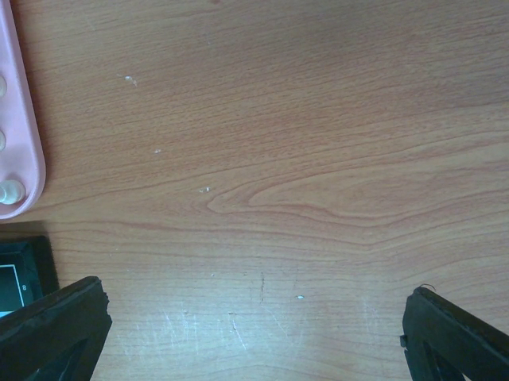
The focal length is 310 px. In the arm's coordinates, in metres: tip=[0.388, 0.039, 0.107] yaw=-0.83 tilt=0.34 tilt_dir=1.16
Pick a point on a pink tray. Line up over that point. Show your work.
Pink tray: at (21, 159)
Spot straight below the gripper: (282, 224)
Gap right in the picture: about -0.173 m
Gap up in the picture: about 0.038 m
Picture right, in the arm's axes = (cos(yaw), sin(yaw)) = (cos(-0.83), sin(-0.83)) = (0.675, -0.738)
Picture up, in the arm's axes = (-sin(yaw), cos(yaw)) = (0.738, 0.675)
Move = gap right * picture right + gap up * picture up = -0.173 * (0.675, -0.738) + 0.038 * (0.738, 0.675) = (-0.089, 0.153) m
Target = tip + move = (0.388, 0.039) + (-0.089, 0.153) = (0.299, 0.192) m
Distance to move = sqrt((-0.089)^2 + 0.153^2) = 0.177 m
Lined up before moving (within 0.02 m)? 0.177 >= 0.02, so no
